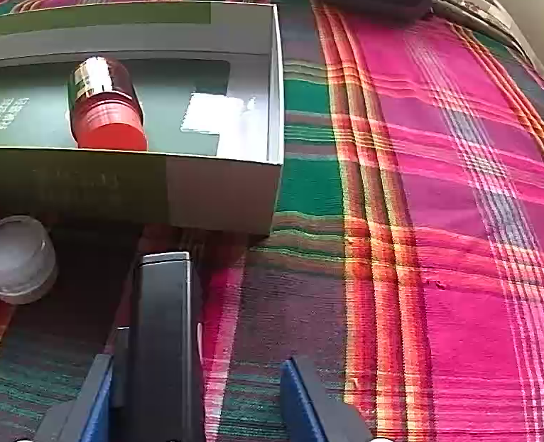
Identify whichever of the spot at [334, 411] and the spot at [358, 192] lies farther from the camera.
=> the spot at [358, 192]
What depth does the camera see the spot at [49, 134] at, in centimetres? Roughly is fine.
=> 19 cm
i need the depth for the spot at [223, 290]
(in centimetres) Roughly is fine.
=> 15 cm
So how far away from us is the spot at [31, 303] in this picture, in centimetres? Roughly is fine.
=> 13 cm
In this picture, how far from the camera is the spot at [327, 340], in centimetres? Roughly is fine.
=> 14 cm
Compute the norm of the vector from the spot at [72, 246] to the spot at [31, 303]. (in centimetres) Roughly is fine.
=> 3 cm
